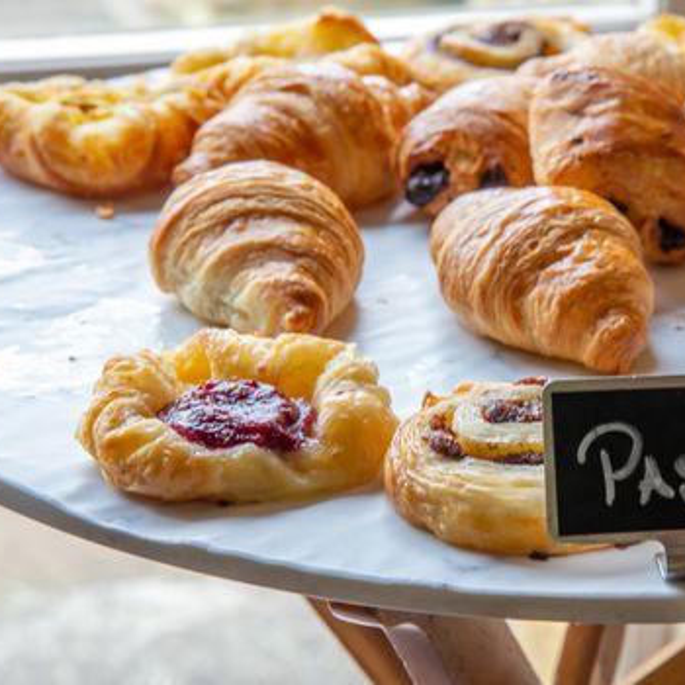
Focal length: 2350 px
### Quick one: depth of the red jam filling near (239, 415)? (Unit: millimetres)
Approximately 673 millimetres.

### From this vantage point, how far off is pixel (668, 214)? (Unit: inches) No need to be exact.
Approximately 32 inches.

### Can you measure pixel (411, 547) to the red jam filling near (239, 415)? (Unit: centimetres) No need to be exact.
Approximately 7 centimetres.

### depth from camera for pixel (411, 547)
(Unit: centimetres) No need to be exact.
Approximately 63 centimetres.

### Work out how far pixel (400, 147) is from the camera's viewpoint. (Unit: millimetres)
Approximately 880 millimetres.

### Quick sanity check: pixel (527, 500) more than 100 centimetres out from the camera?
No.

